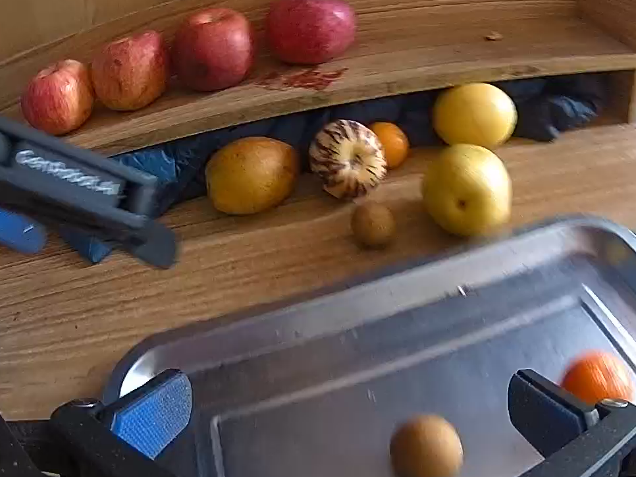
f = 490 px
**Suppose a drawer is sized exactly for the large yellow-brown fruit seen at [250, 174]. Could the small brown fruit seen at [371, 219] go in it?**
yes

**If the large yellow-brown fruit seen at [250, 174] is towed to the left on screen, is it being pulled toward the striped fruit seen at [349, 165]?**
no

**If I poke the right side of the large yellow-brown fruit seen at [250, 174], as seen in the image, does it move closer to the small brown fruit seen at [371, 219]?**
no

